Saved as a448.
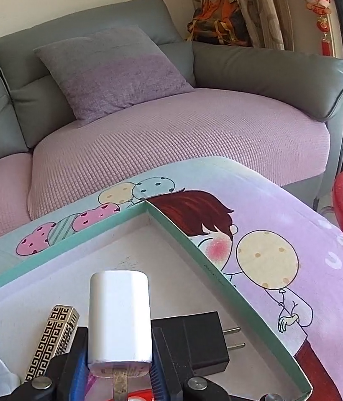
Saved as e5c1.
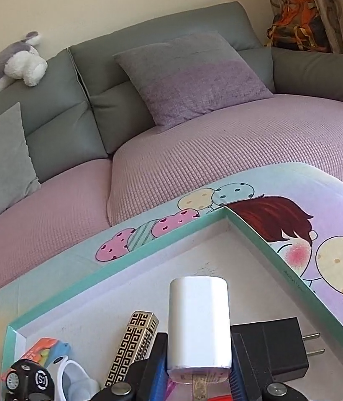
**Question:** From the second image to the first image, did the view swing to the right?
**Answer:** yes

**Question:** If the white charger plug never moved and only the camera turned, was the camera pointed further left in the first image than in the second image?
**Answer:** no

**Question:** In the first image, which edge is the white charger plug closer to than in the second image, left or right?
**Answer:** left

